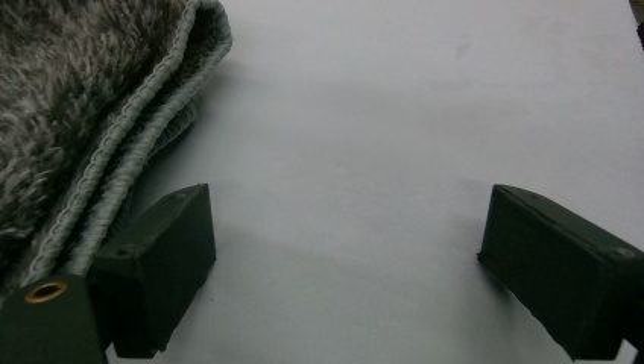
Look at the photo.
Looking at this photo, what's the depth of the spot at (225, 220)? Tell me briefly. About 14.0 centimetres from the camera.
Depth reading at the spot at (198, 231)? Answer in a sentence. It's about 9.2 centimetres away.
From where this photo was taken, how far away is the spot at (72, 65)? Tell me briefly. Close to 12.1 centimetres.
